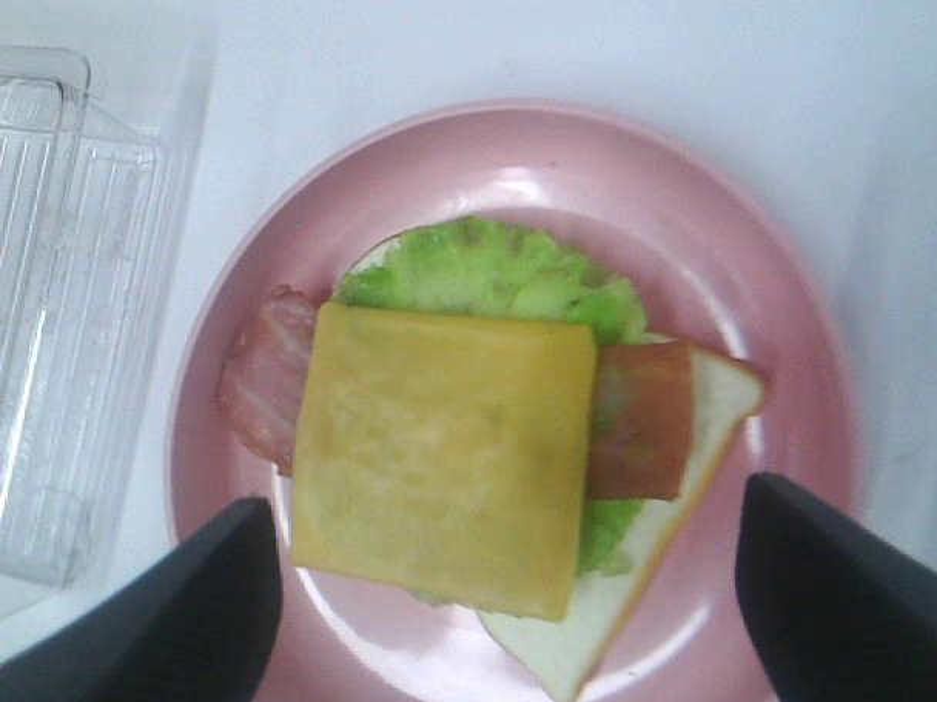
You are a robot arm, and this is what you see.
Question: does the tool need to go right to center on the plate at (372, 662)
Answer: No

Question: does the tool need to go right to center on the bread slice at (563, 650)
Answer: Yes

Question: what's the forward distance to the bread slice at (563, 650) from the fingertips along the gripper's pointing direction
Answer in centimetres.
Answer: Roughly 7.4 cm

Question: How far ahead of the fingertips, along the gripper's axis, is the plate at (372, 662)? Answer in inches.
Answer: Roughly 3.9 in

